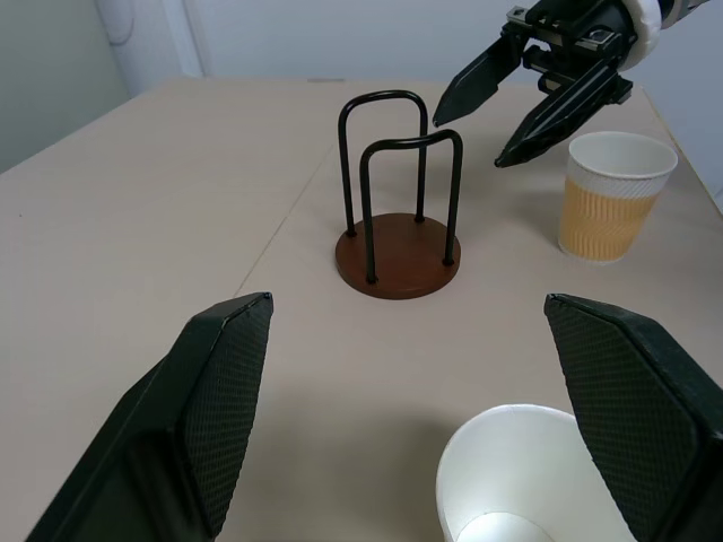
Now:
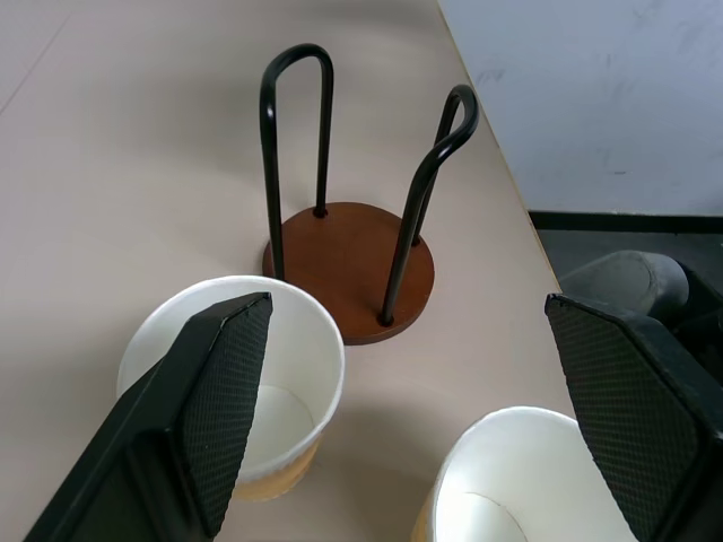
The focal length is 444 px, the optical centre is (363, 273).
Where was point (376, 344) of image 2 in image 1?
hidden
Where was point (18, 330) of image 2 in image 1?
[283, 401]
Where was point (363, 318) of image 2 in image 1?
hidden
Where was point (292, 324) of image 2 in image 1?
[571, 459]
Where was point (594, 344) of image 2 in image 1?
on the gripper
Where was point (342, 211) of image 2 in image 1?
hidden
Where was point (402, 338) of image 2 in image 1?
hidden
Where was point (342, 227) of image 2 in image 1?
hidden
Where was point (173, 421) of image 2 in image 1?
on the gripper
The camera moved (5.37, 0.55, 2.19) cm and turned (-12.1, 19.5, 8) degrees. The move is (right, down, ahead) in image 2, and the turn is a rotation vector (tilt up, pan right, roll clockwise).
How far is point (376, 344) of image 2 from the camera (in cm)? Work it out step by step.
Same point in image 1: hidden, so can't triangulate
Estimated depth ≈ 25.3 cm
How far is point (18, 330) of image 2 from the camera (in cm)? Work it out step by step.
Same point in image 1: (283, 401)
Lens distortion: too large to triangulate
Estimated depth ≈ 23.6 cm
